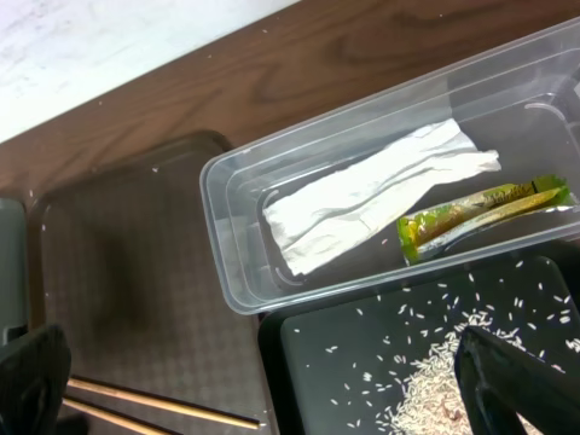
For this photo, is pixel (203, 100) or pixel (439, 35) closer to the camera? pixel (439, 35)
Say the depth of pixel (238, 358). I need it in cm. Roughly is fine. 40
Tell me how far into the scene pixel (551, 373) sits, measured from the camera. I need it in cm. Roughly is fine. 7
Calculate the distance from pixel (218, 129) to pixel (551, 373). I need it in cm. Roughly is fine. 42
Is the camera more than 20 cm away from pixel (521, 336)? yep
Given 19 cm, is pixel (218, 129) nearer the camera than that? nope
